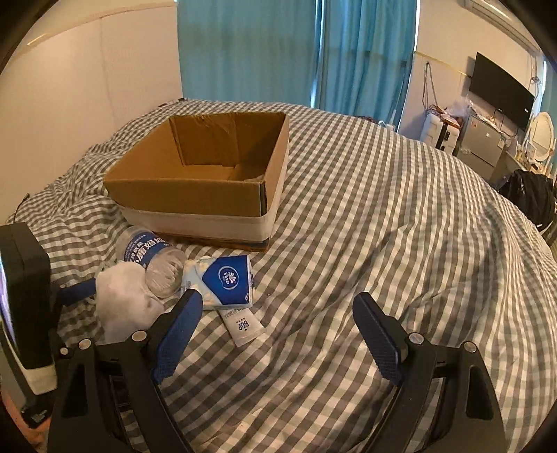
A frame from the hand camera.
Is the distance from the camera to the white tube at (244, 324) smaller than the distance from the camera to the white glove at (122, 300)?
nope
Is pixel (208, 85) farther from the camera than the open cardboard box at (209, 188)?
yep
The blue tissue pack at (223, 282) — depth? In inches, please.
approximately 7.8 in
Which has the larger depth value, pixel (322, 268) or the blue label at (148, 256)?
pixel (322, 268)
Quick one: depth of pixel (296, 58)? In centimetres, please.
approximately 133.8 cm
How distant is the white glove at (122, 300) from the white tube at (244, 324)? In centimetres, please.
approximately 11.9 cm
